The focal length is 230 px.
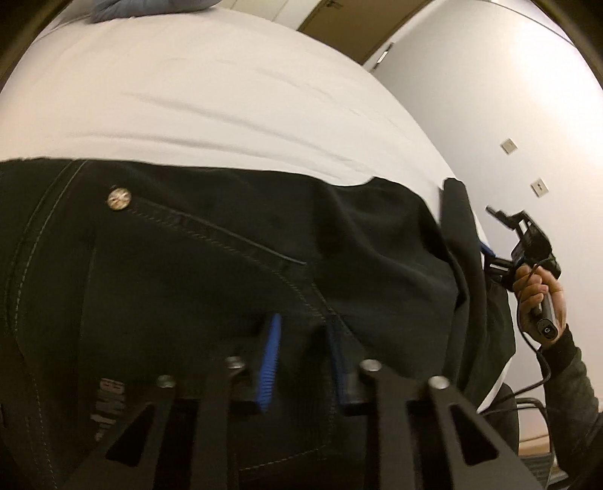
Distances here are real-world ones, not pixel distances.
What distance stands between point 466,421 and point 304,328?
0.283 feet

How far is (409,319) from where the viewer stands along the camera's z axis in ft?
0.440

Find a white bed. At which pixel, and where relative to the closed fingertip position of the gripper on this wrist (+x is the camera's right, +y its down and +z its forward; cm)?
(211,94), offset (-8.0, -18.4, 2.8)

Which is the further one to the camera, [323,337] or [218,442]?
[323,337]

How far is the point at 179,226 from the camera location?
0.323 feet

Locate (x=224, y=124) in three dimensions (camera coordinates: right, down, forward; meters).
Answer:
(-0.059, -0.104, 0.149)

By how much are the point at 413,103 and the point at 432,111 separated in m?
0.321

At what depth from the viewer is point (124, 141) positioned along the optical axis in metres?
0.099

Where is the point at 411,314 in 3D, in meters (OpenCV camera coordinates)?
(0.073, 0.036, 0.136)

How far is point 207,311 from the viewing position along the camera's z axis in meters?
0.095

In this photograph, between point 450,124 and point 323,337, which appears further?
point 450,124

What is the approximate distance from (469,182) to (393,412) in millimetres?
1863

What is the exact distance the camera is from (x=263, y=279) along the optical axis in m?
0.114

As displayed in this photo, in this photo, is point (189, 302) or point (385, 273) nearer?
point (189, 302)

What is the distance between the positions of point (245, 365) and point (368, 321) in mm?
78

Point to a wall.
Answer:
(509, 94)

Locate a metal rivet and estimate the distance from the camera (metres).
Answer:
(120, 199), 0.086 metres

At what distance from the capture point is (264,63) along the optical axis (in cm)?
25.6

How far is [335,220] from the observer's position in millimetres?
140

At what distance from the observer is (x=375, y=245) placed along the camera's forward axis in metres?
0.156

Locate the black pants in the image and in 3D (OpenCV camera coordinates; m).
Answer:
(196,271), at (-0.047, 0.005, 0.097)
